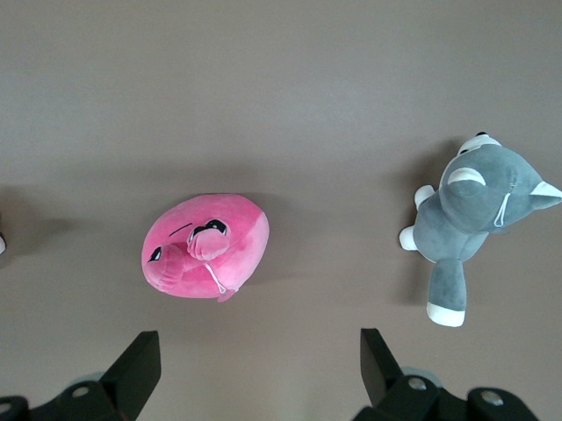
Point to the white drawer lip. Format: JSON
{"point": null}
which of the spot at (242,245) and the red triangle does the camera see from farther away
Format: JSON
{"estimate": null}
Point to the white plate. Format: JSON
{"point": null}
